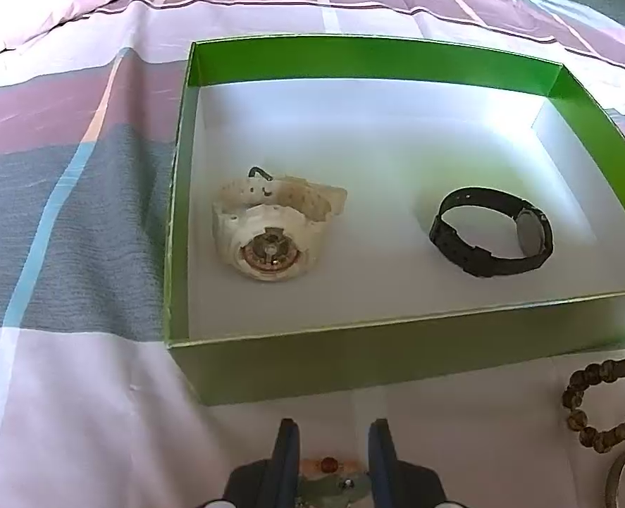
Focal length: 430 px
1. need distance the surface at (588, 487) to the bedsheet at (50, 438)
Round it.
Roughly 28 centimeters in a straight line.
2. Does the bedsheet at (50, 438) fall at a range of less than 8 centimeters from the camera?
nope
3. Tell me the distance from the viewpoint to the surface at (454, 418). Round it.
Looks like 19 centimeters.
